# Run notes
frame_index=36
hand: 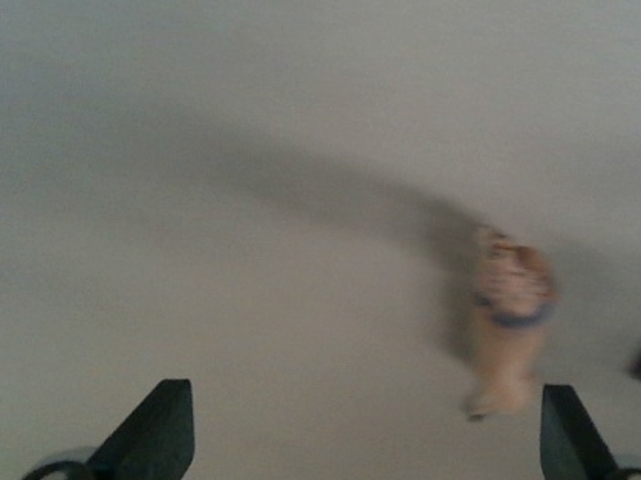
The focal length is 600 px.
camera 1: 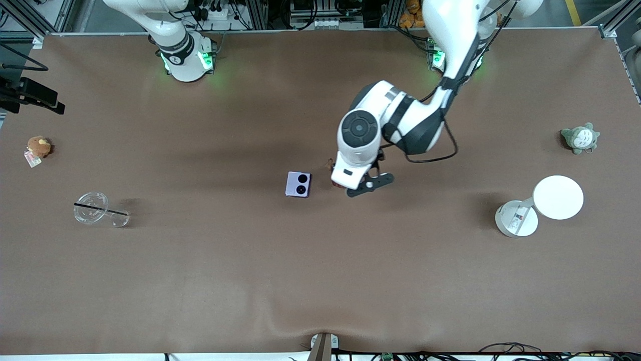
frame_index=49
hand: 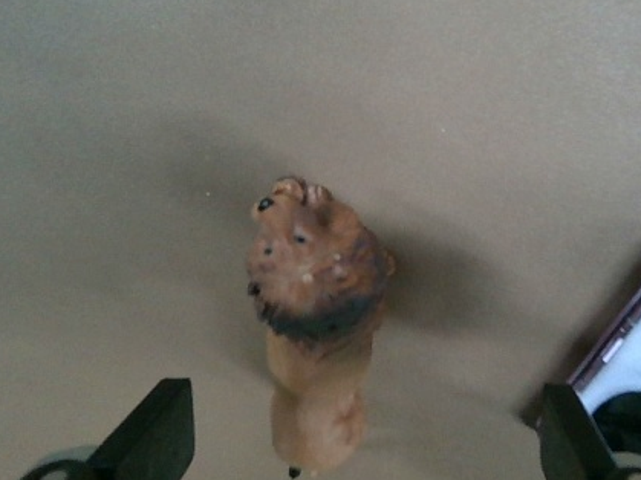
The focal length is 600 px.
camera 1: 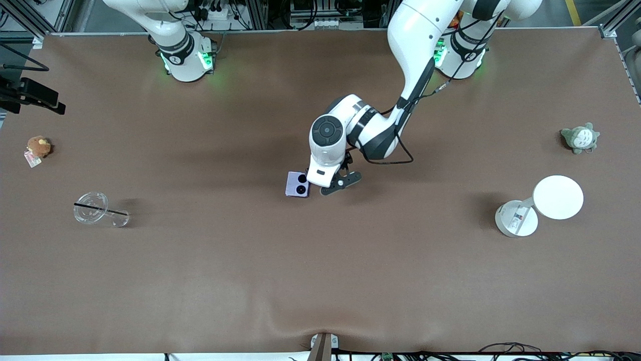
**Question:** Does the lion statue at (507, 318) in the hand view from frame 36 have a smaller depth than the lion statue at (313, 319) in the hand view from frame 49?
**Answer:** No

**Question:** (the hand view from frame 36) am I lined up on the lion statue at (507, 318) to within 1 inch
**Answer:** No

